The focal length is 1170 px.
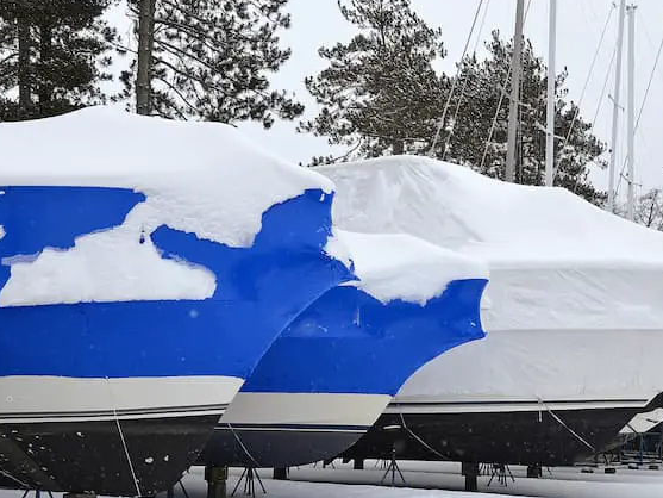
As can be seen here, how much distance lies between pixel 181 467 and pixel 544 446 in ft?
17.3

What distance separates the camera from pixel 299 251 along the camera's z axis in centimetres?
782

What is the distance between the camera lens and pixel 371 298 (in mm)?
9988

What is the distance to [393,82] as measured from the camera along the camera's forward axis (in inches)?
1338

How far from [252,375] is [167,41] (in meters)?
14.7

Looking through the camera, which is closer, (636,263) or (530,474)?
(636,263)

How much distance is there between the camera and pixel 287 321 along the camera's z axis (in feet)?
25.3

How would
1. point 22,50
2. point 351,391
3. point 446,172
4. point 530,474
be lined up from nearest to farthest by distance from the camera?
point 351,391, point 446,172, point 530,474, point 22,50

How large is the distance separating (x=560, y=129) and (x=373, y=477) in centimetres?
2373

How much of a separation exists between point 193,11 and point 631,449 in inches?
467

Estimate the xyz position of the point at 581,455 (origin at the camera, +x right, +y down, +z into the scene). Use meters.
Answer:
(2.61, 2.16, 12.12)

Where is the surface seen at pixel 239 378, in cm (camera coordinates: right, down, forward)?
(-60, 84, 762)

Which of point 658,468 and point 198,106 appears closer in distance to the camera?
point 658,468

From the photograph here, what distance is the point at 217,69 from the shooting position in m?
22.4

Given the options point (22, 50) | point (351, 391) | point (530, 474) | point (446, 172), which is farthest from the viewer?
point (22, 50)

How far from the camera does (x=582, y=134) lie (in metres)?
37.3

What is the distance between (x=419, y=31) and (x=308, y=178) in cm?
2959

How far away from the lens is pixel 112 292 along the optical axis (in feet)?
23.6

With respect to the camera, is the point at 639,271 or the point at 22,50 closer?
the point at 639,271

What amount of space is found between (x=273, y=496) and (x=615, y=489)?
4326mm

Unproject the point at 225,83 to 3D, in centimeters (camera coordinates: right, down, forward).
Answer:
(-204, -317, 2267)

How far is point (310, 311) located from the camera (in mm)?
9835

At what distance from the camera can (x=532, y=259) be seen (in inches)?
455
